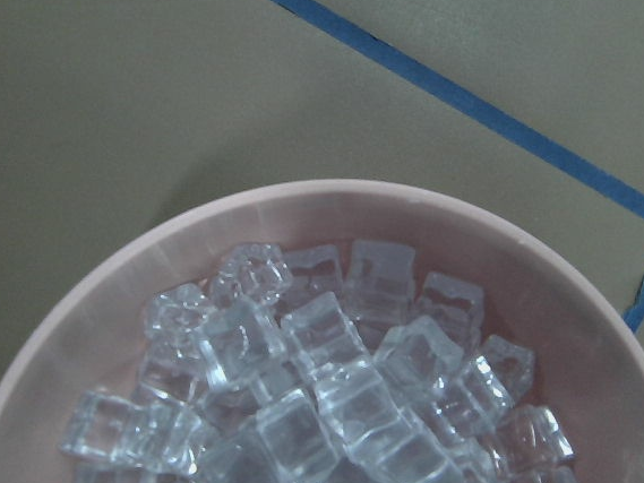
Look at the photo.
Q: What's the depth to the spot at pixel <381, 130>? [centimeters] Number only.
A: 24.2
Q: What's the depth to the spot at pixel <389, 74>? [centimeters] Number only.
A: 24.2
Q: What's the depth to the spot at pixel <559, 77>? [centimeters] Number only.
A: 24.9
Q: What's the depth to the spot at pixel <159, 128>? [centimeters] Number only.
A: 23.5
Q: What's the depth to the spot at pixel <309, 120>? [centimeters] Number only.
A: 24.0
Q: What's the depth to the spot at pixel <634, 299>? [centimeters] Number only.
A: 25.2
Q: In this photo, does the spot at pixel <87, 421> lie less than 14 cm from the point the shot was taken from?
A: Nope
